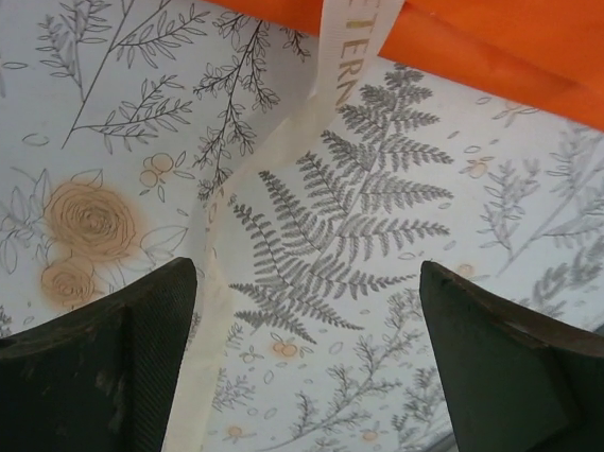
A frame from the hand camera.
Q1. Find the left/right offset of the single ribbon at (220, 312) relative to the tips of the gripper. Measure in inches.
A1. Left: 1.8 in

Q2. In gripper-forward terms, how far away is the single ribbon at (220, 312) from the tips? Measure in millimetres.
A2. About 23 mm

